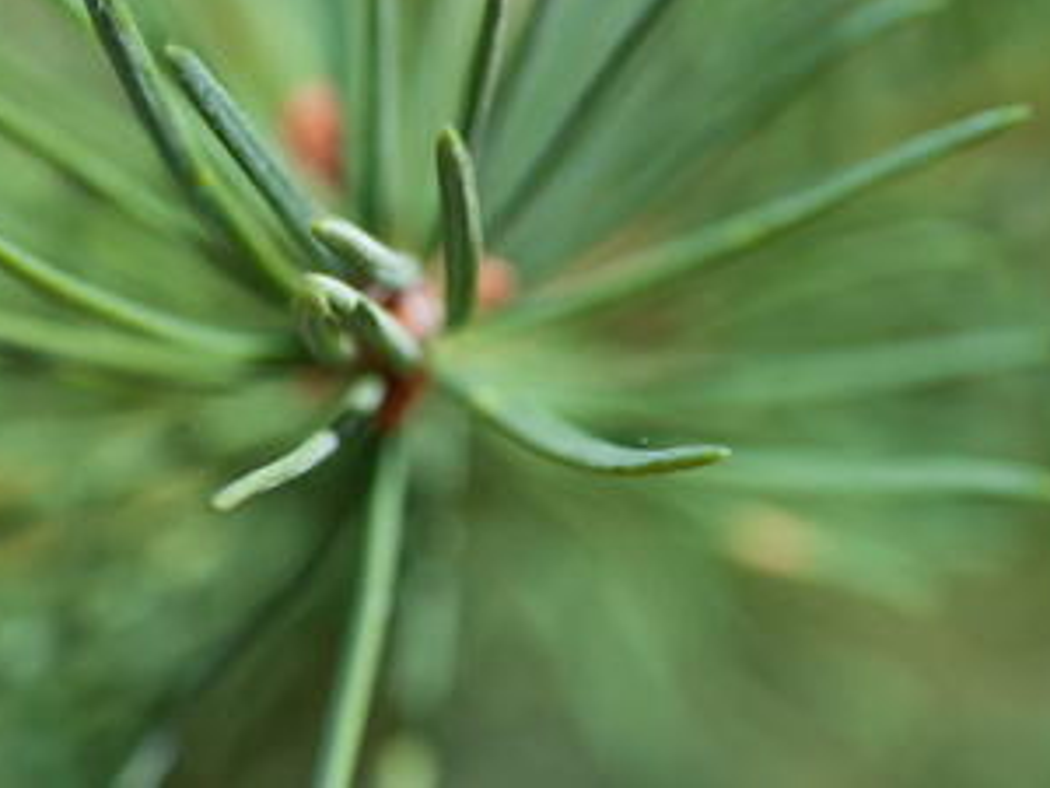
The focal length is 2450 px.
Query: Need depth of the green pine needle near x=757, y=225 from the camera. I need it in centimeters.
Result: 8.9 cm
Query: Next, the distance between the green pine needle near x=757, y=225 and the spot at x=848, y=474. I need it in centimeters.
Result: 1.2 cm
Query: What's the camera depth reading for the spot at x=848, y=474 in centimeters?
Result: 9.6 cm
Query: Say the depth of the spot at x=306, y=8. I need it in centimeters.
Result: 11.5 cm
